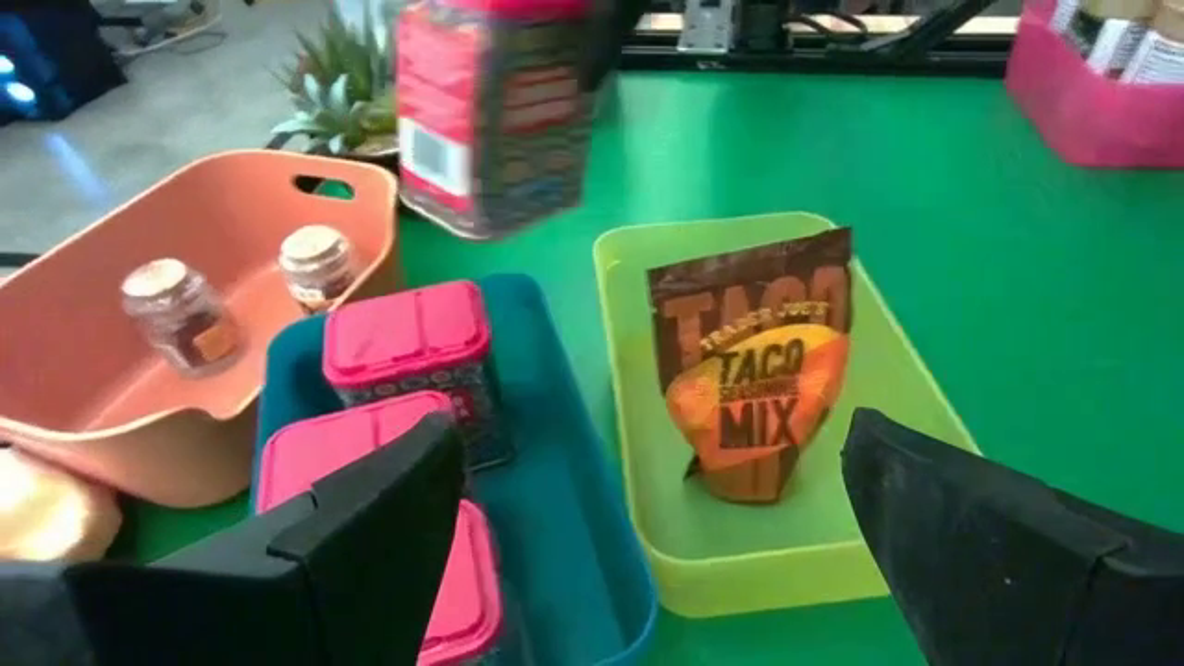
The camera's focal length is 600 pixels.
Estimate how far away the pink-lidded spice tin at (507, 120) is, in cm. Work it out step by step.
Actual span: about 6.5 cm
Opposite edges: (398, 120), (587, 120)
Span in pixels = 587 - 398 = 189 px
Depth = focal length * actual span / span in pixels = 600 * 6.5 / 189 = 20.6 cm
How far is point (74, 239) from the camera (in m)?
0.308
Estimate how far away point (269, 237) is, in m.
0.398
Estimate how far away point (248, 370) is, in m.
0.345
